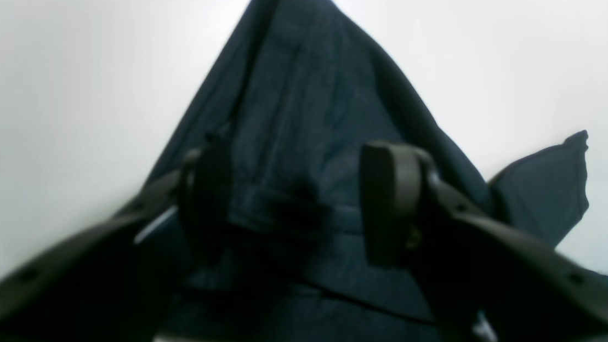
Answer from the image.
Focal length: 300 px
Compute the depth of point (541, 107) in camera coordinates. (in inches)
around 10.8 inches
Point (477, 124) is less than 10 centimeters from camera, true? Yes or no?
no
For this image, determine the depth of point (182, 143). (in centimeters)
around 12.4 centimeters
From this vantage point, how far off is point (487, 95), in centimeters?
around 23.1 centimeters
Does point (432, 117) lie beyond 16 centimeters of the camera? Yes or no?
yes
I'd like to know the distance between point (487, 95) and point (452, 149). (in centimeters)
around 5.8 centimeters
